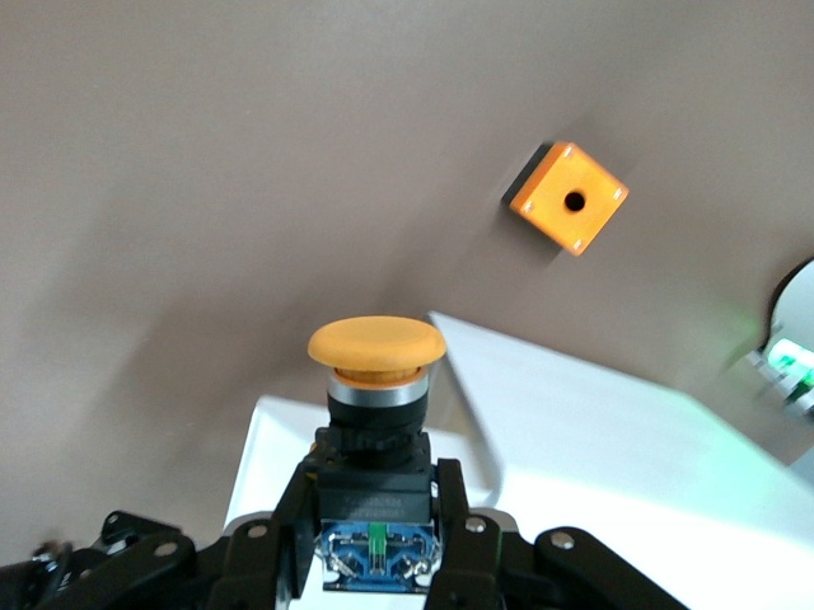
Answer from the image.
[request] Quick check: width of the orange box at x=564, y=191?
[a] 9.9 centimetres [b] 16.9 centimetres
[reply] [a] 9.9 centimetres
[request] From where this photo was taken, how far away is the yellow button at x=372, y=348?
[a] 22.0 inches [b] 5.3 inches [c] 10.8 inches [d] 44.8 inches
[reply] [b] 5.3 inches
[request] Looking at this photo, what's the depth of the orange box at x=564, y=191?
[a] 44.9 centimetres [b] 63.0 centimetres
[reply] [a] 44.9 centimetres
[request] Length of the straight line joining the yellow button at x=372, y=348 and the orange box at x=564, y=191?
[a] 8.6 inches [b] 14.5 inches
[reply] [b] 14.5 inches
